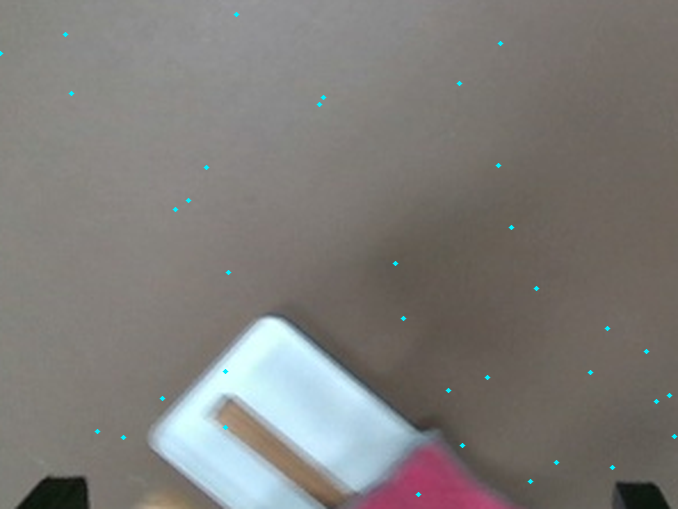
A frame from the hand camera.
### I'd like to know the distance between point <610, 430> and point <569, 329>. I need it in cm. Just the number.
7.2

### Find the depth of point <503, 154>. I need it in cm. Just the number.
51.4

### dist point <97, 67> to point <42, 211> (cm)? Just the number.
8.9

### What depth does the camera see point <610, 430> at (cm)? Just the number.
55.4

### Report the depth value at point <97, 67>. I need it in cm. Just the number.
50.2

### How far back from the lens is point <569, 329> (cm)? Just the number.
53.9

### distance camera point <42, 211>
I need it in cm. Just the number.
52.1

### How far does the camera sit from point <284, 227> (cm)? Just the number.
52.4

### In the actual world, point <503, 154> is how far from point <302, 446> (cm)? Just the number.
21.2

